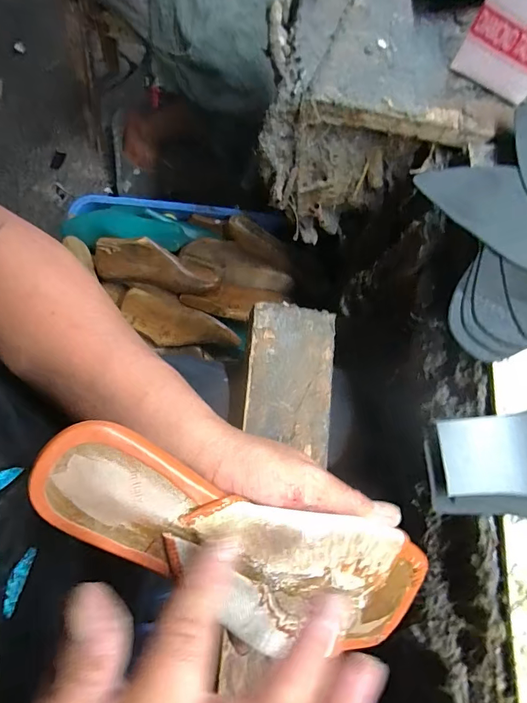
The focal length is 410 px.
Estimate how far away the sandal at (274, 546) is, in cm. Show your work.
Opposite edges: (28, 476), (404, 616)
Physical span ≈ 22.1 cm
Span in pixels = √((404 - 28)² + (616 - 476)²) = 401 px
Distance = focal length · physical span / span in pixels = 410 · 22.1 / 401 = 22.6 cm
